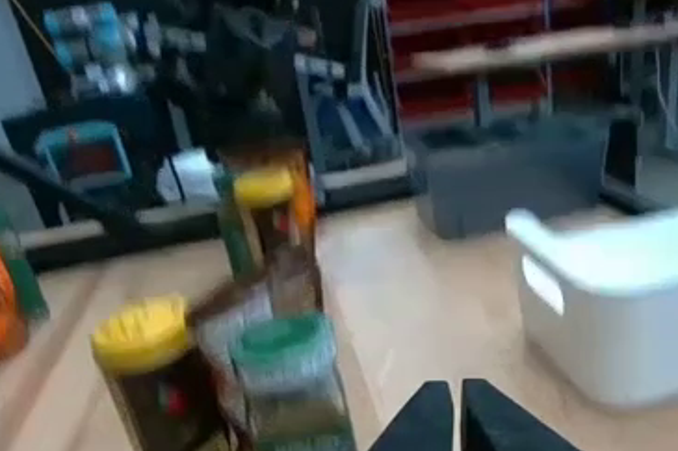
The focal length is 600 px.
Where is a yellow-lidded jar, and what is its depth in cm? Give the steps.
Position in the image: (158, 373)
Opposite edges: (123, 421), (215, 386)
Apparent size = sqrt((215 - 123)**2 + (421 - 386)**2) = 98 px
True size ~ 4.6 cm
Depth = focal length * true size / apparent size = 600 * 4.6 / 98 = 28.2 cm
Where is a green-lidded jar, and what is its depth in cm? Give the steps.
Position in the image: (283, 353)
Opposite edges: (251, 430), (345, 407)
Apparent size = sqrt((345 - 251)**2 + (430 - 407)**2) = 97 px
True size ~ 4.0 cm
Depth = focal length * true size / apparent size = 600 * 4.0 / 97 = 24.7 cm
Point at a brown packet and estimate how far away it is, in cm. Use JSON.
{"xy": [273, 294], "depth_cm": 29.3}
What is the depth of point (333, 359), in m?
0.249
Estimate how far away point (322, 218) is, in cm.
73.6
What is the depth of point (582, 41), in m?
3.090
